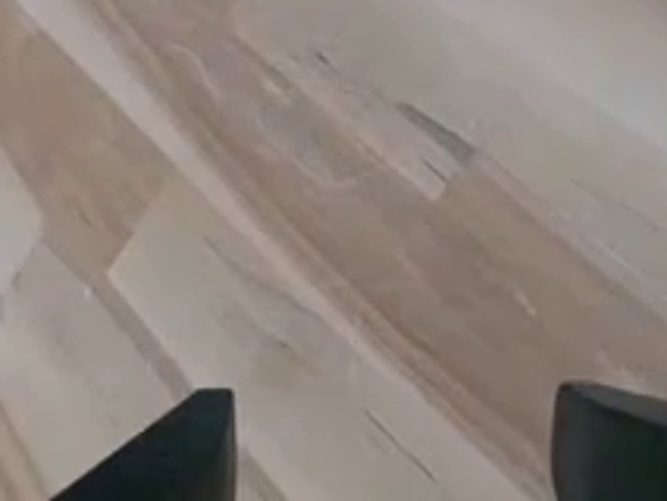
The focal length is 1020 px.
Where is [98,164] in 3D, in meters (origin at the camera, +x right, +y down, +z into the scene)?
(-0.080, -0.029, 0.341)

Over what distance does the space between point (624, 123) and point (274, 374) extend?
117mm

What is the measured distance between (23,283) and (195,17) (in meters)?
0.11

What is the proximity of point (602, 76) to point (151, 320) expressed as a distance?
0.15 m

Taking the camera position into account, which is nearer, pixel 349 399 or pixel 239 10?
pixel 349 399

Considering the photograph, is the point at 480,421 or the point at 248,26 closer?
the point at 480,421

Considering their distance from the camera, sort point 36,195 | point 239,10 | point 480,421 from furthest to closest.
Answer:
point 36,195
point 239,10
point 480,421

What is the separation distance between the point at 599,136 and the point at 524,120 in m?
0.02

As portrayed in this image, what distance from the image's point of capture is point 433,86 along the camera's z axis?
0.901 feet

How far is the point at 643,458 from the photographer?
88 millimetres

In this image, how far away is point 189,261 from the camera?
312mm

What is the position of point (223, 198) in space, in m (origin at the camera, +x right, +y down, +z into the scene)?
(-0.034, -0.016, 0.308)

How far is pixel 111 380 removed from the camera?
32.1 centimetres

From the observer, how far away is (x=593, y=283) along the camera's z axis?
0.24 m

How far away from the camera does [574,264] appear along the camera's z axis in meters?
0.24

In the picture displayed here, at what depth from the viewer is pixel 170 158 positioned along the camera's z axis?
0.32 meters

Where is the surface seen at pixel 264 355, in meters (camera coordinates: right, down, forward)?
(-0.020, 0.030, 0.290)

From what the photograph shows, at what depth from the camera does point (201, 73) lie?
32.1cm

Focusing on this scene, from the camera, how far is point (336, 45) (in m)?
0.29

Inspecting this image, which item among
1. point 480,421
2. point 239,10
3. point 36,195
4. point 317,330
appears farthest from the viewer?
point 36,195

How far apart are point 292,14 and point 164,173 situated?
0.07m

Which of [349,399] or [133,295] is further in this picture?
[133,295]

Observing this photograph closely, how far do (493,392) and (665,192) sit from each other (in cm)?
6.3
